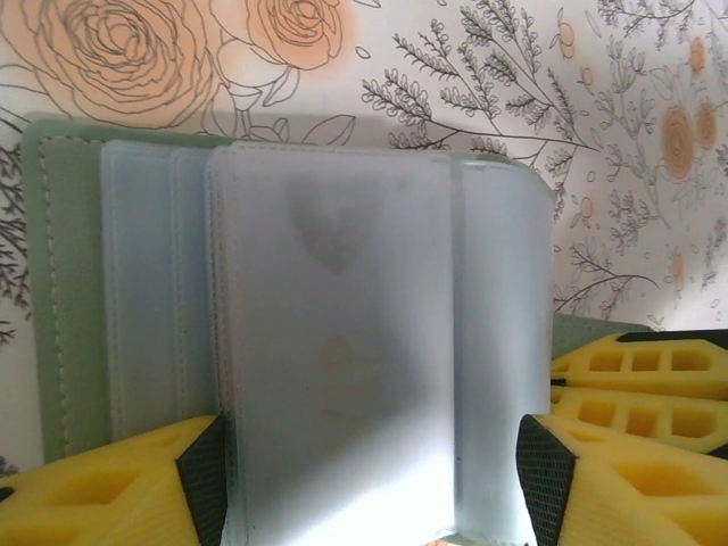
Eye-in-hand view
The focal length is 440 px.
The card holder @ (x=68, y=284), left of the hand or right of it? For alignment with the card holder @ (x=68, y=284), the direction of travel is left.
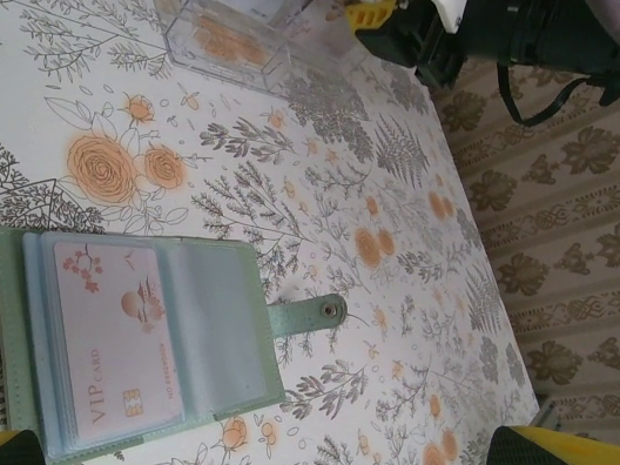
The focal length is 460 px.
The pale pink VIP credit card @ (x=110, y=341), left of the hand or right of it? For alignment with the pale pink VIP credit card @ (x=110, y=341), the direction of travel is left.
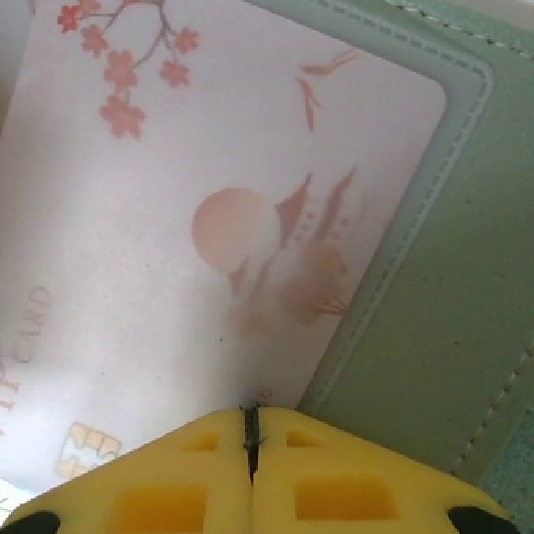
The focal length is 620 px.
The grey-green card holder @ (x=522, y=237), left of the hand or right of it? For alignment with the grey-green card holder @ (x=522, y=237), the direction of travel is right.
